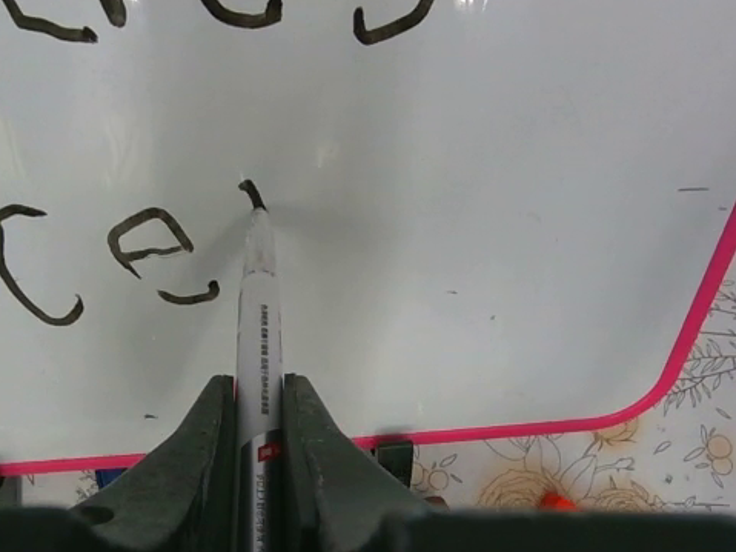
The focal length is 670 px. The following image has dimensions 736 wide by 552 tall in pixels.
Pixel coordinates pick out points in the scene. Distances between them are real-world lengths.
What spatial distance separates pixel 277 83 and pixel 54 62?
0.053 m

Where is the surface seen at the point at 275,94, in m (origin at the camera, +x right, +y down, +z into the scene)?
(-0.023, -0.045, 0.165)

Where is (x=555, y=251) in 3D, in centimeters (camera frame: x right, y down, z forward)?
(5.5, -0.7, 21.1)

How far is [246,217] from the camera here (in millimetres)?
184

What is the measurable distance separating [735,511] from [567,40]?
0.222m

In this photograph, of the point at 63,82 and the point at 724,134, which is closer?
the point at 63,82

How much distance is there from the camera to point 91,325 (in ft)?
0.641

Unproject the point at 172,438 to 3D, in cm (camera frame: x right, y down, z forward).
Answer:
(-3.1, 2.6, 10.0)

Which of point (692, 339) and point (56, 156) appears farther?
point (692, 339)

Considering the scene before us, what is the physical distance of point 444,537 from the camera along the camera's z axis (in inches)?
1.32

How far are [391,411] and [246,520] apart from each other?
140 mm

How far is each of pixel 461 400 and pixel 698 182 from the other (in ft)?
0.328

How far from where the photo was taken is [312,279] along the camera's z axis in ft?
0.657

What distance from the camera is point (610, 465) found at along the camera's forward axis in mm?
289

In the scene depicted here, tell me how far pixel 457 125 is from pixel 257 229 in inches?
2.31

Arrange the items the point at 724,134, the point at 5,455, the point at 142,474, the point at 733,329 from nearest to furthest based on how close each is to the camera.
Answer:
1. the point at 142,474
2. the point at 724,134
3. the point at 5,455
4. the point at 733,329

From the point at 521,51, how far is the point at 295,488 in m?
0.126

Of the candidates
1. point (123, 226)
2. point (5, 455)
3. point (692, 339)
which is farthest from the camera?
point (692, 339)

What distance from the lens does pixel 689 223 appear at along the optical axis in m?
0.215

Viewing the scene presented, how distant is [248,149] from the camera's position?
0.565ft

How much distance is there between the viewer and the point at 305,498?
0.081 metres

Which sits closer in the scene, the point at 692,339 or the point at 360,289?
the point at 360,289

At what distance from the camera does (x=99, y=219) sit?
0.575ft
